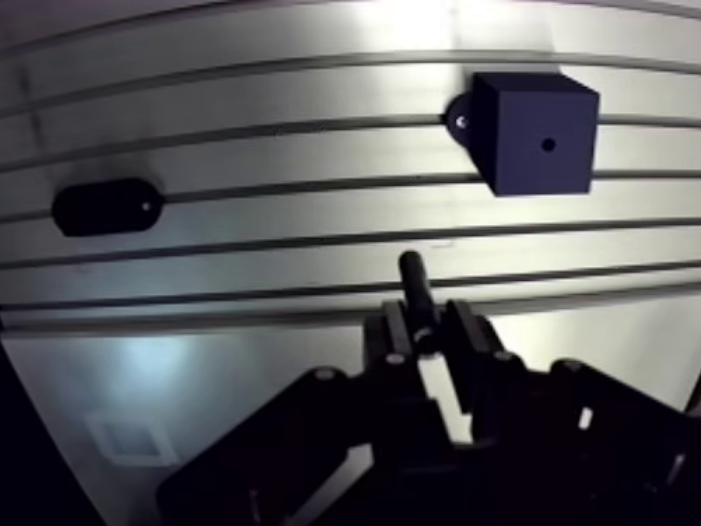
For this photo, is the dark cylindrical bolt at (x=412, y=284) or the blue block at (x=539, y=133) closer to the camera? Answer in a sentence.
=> Comparing the dark cylindrical bolt at (x=412, y=284) with the blue block at (x=539, y=133), the nearer to the camera is the dark cylindrical bolt.
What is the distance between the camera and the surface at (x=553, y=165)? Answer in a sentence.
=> The camera sees the surface at (x=553, y=165) at a depth of 348mm.
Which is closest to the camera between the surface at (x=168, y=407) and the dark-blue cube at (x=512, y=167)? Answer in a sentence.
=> Of the surface at (x=168, y=407) and the dark-blue cube at (x=512, y=167), nearest the camera position is the dark-blue cube at (x=512, y=167).
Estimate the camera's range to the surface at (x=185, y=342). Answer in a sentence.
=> The photo places the surface at (x=185, y=342) at a depth of 488mm.
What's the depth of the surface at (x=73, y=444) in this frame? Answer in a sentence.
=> The camera sees the surface at (x=73, y=444) at a depth of 563mm.
